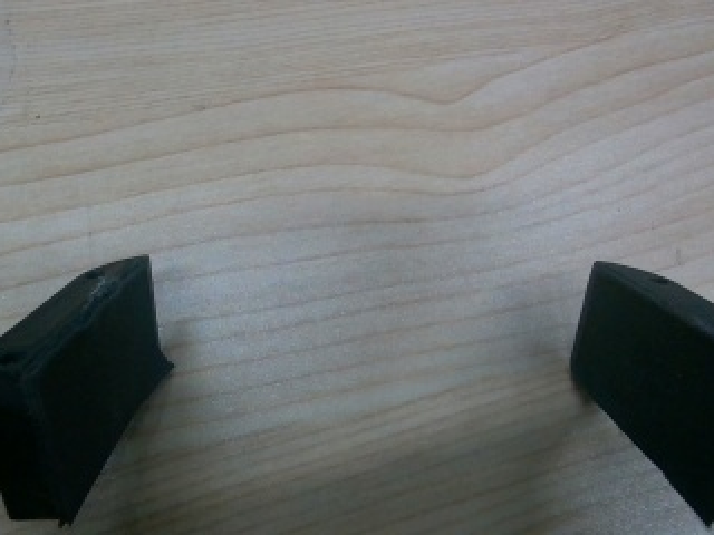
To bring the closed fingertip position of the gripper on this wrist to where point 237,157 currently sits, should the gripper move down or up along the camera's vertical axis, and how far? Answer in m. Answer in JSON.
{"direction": "up", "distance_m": 0.036}

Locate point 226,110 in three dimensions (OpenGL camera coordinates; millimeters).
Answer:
(-35, 42, -128)

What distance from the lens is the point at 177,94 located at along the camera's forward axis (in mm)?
129

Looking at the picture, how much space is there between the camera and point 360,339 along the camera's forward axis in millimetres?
102

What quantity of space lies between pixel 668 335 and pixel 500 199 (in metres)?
0.06

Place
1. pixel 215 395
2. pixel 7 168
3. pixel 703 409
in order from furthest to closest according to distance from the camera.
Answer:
1. pixel 7 168
2. pixel 215 395
3. pixel 703 409

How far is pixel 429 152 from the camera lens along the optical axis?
12.5 cm

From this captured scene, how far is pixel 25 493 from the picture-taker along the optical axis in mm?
59

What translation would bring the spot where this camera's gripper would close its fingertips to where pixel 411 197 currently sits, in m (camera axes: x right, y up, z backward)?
(0.012, 0.025, -0.005)

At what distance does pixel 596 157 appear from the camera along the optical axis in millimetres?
128

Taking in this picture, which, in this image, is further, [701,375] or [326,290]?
[326,290]

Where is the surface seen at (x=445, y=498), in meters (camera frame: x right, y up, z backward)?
(0.016, -0.042, -0.090)

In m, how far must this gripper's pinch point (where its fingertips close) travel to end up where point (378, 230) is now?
0.02

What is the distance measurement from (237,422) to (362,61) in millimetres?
103

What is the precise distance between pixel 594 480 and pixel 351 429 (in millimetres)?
46

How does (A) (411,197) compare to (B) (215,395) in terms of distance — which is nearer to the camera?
(B) (215,395)

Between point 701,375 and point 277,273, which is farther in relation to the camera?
point 277,273

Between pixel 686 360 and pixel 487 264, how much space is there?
5.0 centimetres

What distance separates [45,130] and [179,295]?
0.205 ft

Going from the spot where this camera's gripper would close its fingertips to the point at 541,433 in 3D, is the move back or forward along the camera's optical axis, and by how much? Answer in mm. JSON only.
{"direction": "back", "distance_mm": 17}

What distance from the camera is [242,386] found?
96 mm

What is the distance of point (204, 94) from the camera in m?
0.13

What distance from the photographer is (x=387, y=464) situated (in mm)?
92

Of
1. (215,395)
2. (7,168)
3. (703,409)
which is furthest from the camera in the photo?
(7,168)

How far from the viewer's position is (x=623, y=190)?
124 mm

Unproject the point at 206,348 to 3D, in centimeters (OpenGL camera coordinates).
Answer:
(-3.2, -1.7, -9.9)
